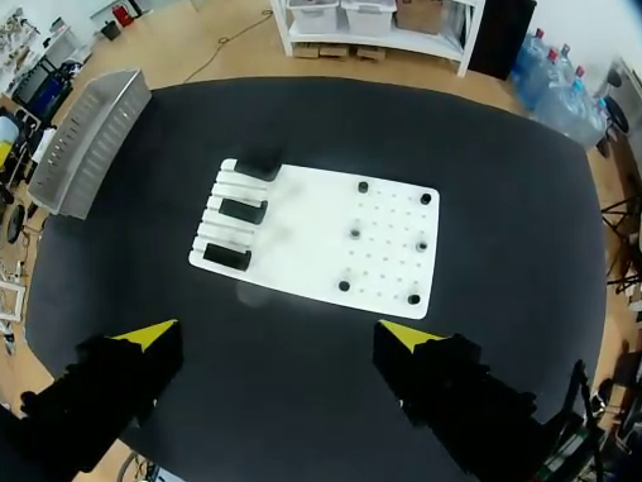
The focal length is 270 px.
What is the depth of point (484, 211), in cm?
28.0
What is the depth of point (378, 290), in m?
0.278
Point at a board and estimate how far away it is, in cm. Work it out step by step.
Location: (325, 234)
Edge pixels: (305, 297), (329, 171)
Span in the image = √((329 − 305)² + (297 − 171)²) = 128 px
Physical span ≈ 15.7 cm
Distance = focal length × physical span / span in the image = 270 × 15.7 / 128 = 33.1 cm
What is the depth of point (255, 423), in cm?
26.2
